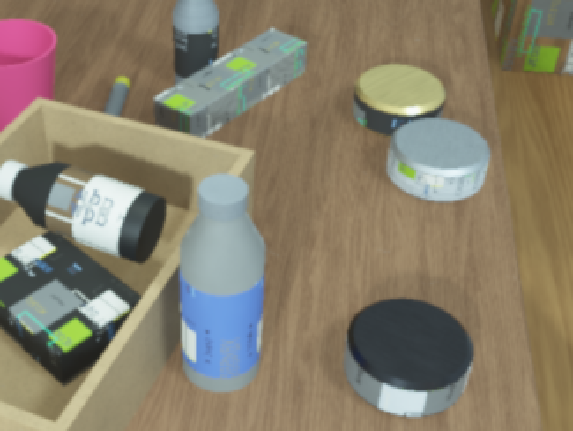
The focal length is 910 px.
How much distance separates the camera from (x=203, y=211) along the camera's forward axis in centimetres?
54.9

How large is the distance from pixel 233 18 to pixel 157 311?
53.3 centimetres

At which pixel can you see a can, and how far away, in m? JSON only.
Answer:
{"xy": [438, 159], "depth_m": 0.795}

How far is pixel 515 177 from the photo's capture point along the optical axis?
78.89 inches

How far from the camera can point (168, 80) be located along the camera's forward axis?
94.0cm

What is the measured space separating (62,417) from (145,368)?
101mm

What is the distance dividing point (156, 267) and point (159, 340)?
0.357ft

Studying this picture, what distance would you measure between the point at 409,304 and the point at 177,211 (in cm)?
22.4

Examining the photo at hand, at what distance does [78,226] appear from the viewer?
65.7cm

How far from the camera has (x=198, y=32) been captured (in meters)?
0.88

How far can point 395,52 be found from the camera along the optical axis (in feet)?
3.29

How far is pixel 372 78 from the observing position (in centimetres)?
89.2

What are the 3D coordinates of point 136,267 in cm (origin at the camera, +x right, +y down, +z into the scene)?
(-11.9, 4.1, 71.7)

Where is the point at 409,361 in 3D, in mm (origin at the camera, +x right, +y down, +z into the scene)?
(81, 97, 617)

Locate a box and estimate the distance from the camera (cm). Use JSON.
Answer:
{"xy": [231, 85], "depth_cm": 87.0}

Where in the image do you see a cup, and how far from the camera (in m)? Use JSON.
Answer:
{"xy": [9, 82], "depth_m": 0.797}

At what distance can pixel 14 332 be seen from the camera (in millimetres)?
639
